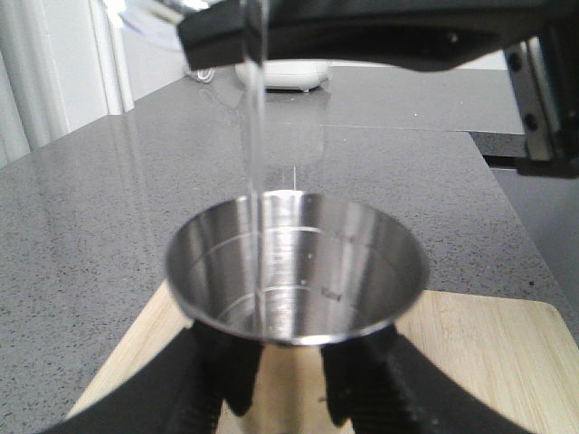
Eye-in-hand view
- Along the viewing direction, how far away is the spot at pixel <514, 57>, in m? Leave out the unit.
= 0.105
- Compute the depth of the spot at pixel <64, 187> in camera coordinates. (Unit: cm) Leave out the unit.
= 53.1
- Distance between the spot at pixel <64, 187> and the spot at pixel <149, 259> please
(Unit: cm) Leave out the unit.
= 20.9
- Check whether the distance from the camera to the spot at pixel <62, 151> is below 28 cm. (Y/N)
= N
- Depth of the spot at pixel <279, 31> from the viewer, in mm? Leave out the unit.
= 90
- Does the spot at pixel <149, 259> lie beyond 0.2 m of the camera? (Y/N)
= Y
